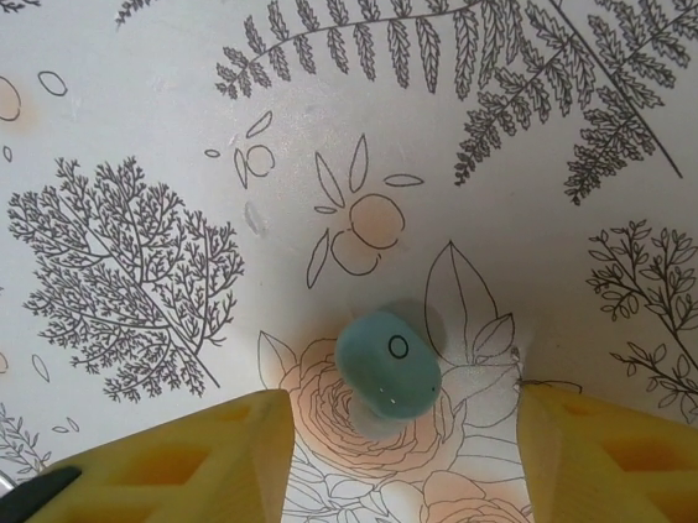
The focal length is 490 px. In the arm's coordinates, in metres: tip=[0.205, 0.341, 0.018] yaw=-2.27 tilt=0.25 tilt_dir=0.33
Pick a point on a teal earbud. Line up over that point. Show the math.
Teal earbud: pixel (386, 364)
Going straight down, the gripper lands at: (405, 409)
Error right in the picture ≈ -0.003 m
Error up in the picture ≈ 0.011 m
Picture right, in the arm's axes = (cos(yaw), sin(yaw)) = (cos(-2.27), sin(-2.27)) = (-0.644, -0.765)
Picture up, in the arm's axes = (-sin(yaw), cos(yaw)) = (0.765, -0.644)
Move = error right × picture right + error up × picture up = -0.003 × (-0.644, -0.765) + 0.011 × (0.765, -0.644) = (0.010, -0.005) m
Goal = tip + move = (0.205, 0.341) + (0.010, -0.005) = (0.215, 0.336) m
Length of the move = √(0.010² + (-0.005)²) = 0.011 m
Lined up before the move (within 0.02 m)? 0.011 < 0.02, so yes
